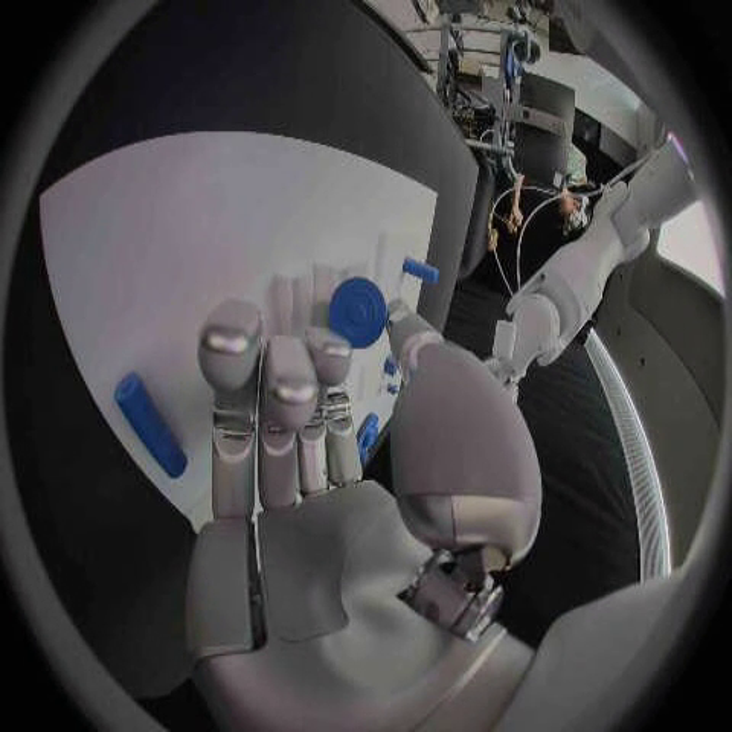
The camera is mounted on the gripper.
shallower of the surface at (237, 272) and the surface at (366, 266): The surface at (237, 272)
closer to viewer the surface at (327, 209) vs the surface at (415, 285): The surface at (327, 209)
the surface at (366, 357) vs the surface at (206, 465) closest: The surface at (206, 465)
3D dist the surface at (366, 357) to the surface at (366, 266): 9 centimetres
the surface at (327, 209) / the surface at (237, 272) distance: 7 centimetres
